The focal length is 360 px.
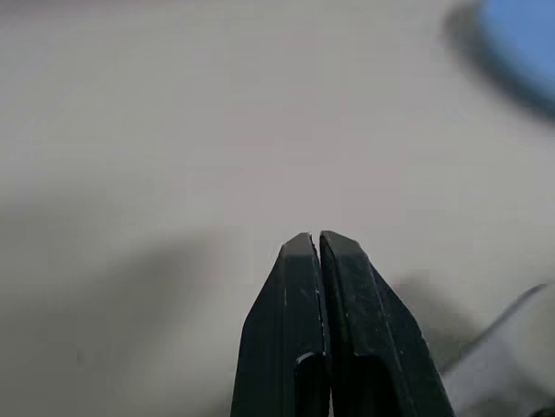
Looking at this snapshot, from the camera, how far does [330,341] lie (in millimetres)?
66

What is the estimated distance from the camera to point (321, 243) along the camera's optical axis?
8.7cm

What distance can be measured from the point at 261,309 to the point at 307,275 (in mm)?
12

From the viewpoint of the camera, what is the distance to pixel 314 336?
6.1cm

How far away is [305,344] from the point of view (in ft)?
0.195

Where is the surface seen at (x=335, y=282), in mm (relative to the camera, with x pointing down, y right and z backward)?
(15, 11, -71)

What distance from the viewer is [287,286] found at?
70 mm

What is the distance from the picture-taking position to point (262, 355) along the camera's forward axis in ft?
0.195

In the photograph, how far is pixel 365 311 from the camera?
0.064 meters

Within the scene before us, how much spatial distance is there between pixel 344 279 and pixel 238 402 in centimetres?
3.0

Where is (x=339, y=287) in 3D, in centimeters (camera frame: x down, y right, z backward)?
(1.5, 1.2, -6.9)

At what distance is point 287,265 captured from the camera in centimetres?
7.5

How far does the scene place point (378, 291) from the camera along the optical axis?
0.069 metres

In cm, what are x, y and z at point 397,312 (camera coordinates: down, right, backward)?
(2.0, 2.2, -6.7)
